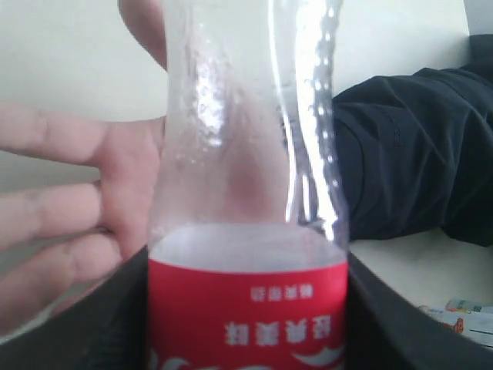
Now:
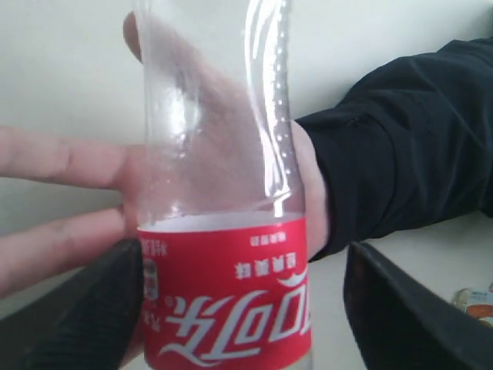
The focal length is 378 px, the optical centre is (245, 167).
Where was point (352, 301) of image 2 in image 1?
on the gripper
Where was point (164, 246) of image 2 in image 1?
moved
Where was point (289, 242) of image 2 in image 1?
moved
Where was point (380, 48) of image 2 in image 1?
[359, 66]
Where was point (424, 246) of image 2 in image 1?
[386, 258]
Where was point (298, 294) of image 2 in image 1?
moved
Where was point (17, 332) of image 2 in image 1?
on the gripper
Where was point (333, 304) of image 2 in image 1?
hidden
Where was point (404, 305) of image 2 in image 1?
on the gripper
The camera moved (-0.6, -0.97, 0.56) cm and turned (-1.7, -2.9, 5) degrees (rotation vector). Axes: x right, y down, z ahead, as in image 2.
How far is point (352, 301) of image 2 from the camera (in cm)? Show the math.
In image 1: it moves with the camera, so can't triangulate
Depth by eye ≈ 11.3 cm
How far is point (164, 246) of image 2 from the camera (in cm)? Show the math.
In image 1: it moved, so can't triangulate
Depth by eye ≈ 10.5 cm
